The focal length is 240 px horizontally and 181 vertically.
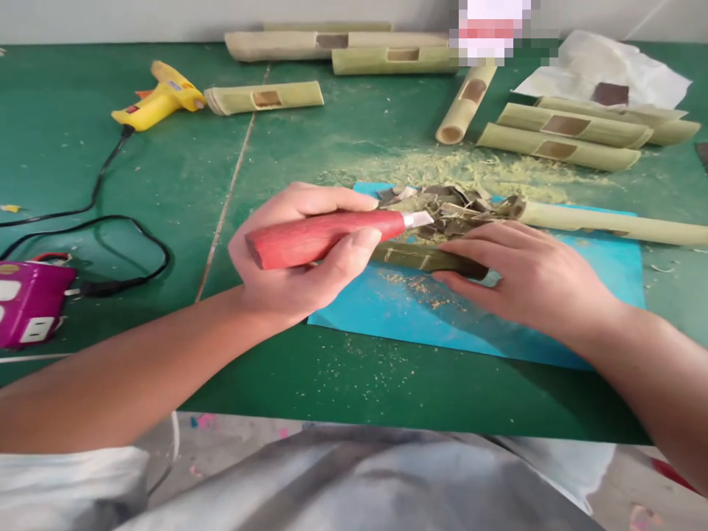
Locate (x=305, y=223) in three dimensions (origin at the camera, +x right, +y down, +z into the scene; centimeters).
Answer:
(-2.4, -2.7, 11.8)

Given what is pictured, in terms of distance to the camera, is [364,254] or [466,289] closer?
[364,254]

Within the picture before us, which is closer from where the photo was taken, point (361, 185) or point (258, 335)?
point (258, 335)

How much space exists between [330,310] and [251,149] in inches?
10.75

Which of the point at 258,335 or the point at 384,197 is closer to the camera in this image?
the point at 258,335

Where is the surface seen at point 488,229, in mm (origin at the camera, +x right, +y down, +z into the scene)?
(106, -37, 183)

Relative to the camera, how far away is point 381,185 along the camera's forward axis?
0.26 metres

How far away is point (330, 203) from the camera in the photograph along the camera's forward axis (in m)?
0.13

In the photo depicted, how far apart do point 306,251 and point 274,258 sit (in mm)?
16

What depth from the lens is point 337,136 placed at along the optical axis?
0.965 feet

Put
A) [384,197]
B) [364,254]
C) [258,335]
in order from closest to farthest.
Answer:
1. [364,254]
2. [258,335]
3. [384,197]

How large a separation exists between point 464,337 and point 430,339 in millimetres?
30

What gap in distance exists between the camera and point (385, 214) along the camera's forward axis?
0.467ft

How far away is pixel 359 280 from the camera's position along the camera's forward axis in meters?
0.23

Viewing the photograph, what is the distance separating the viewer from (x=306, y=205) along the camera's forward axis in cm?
12.1

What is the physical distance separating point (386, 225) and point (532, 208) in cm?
17.0

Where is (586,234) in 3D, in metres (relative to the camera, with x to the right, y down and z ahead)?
(0.236, -0.042, 0.232)

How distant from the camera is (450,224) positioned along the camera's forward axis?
233mm

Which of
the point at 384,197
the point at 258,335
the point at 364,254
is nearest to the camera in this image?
the point at 364,254

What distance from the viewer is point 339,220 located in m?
0.12

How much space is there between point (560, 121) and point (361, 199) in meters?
0.29

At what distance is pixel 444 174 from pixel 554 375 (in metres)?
0.28

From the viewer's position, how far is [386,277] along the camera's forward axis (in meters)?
0.23
